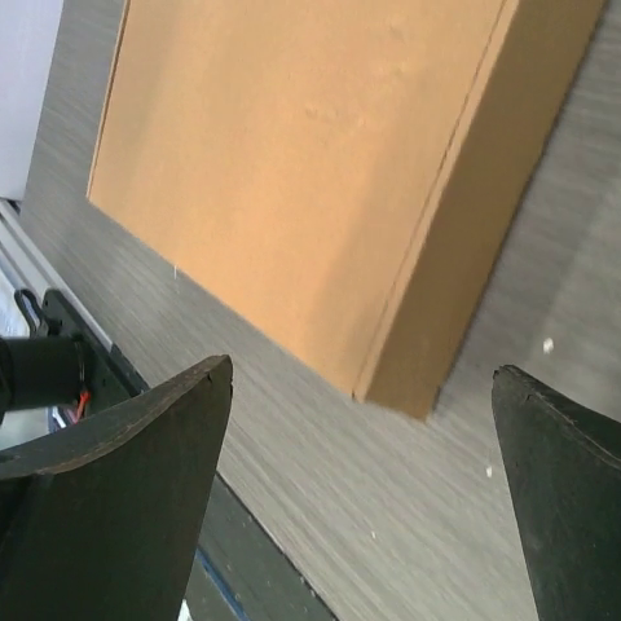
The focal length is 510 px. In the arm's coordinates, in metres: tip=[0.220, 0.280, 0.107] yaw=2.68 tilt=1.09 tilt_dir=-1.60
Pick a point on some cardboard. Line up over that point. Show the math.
Cardboard: at (325, 158)
Spot straight below the gripper: (494, 361)
Gap right in the picture ≈ -0.041 m
Gap up in the picture ≈ 0.080 m
Picture right, in the arm's axes = (cos(yaw), sin(yaw)) = (cos(2.68), sin(2.68)) = (-0.895, 0.445)
Picture up, in the arm's axes = (-sin(yaw), cos(yaw)) = (-0.445, -0.895)
Move = gap right × picture right + gap up × picture up = -0.041 × (-0.895, 0.445) + 0.080 × (-0.445, -0.895) = (0.001, -0.090) m
Target = tip + move = (0.220, 0.280) + (0.001, -0.090) = (0.221, 0.190) m
Distance to move = √(0.001² + (-0.090)²) = 0.090 m
Already lined up (within 0.02 m)? 0.090 ≥ 0.02, so no
